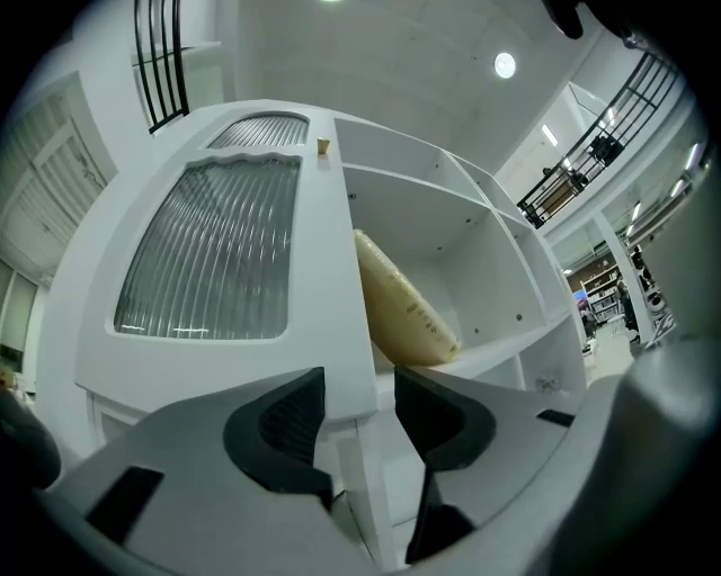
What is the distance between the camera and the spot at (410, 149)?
48.4 centimetres.
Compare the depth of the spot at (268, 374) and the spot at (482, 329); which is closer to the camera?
The spot at (268, 374).
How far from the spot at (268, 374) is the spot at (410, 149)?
70.7 centimetres.
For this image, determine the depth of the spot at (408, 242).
46.6 centimetres.
